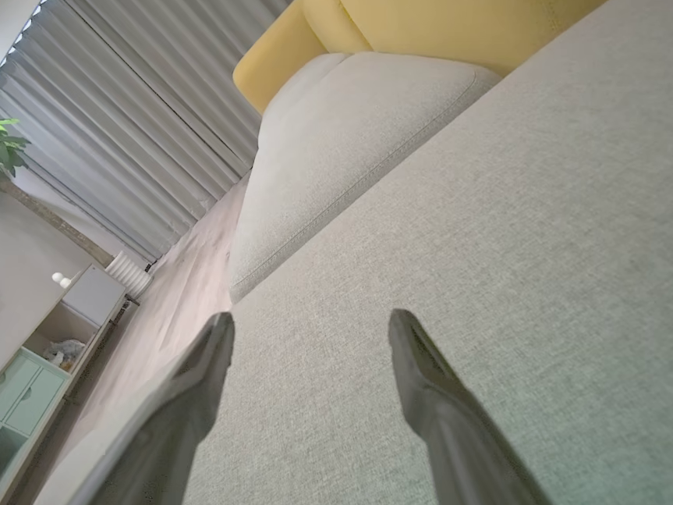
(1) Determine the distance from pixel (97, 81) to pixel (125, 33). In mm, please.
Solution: roughly 459mm
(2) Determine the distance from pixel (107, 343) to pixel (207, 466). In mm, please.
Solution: roughly 3119mm
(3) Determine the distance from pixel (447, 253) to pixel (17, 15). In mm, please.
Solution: roughly 4180mm
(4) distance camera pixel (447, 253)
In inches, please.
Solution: roughly 10in
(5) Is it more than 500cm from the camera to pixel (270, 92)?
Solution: no
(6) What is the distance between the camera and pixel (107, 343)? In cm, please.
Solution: roughly 281cm
